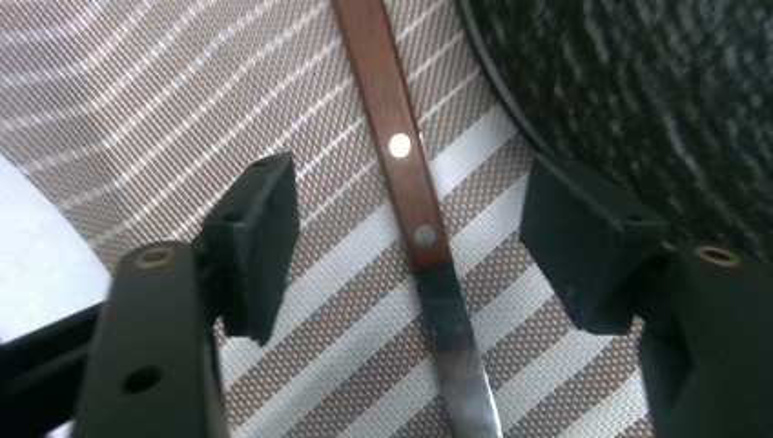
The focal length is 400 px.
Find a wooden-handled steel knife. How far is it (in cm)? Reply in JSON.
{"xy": [363, 20], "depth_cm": 12.2}
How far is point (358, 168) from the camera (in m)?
0.12
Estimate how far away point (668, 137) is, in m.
0.11
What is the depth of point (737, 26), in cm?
11.7
